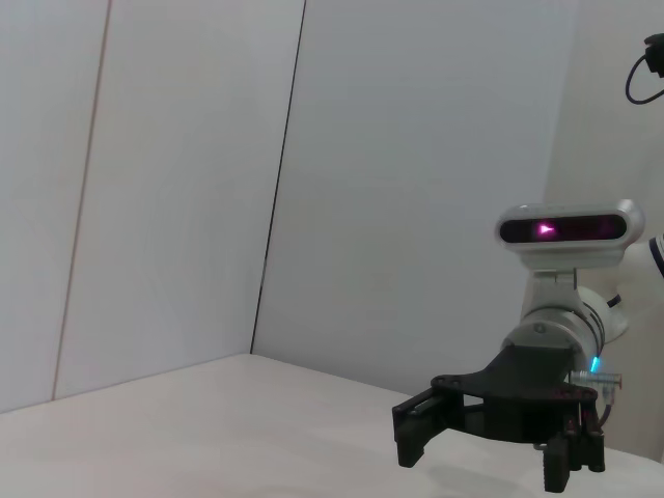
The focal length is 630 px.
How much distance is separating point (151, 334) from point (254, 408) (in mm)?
151

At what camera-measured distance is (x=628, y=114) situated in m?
1.656

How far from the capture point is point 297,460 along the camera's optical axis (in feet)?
1.907

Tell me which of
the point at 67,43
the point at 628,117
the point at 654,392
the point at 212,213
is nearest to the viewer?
the point at 67,43

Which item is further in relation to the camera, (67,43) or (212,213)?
(212,213)

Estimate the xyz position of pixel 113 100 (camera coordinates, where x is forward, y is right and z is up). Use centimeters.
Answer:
(61.8, -20.5, 14.8)

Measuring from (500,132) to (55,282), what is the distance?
59.8cm

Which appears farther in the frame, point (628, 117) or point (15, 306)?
point (628, 117)

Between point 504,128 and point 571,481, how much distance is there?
0.463m

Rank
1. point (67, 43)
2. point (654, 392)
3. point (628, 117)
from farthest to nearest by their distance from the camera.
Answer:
1. point (628, 117)
2. point (654, 392)
3. point (67, 43)

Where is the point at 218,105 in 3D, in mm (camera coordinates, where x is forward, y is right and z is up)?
(781, -132, 181)

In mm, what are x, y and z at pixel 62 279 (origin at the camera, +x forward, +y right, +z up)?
(601, -248, -26)

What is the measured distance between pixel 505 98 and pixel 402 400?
17.17 inches

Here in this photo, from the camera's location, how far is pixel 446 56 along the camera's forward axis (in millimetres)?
889

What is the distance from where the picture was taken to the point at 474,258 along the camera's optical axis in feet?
2.906

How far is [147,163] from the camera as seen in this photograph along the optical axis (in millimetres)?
682

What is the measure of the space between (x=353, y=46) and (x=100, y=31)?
0.430 m

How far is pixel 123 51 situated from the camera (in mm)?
619

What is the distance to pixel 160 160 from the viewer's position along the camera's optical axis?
699 mm

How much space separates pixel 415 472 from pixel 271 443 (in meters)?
0.140

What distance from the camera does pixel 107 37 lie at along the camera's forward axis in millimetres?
596

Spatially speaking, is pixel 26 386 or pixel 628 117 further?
pixel 628 117

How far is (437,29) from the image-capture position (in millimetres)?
891
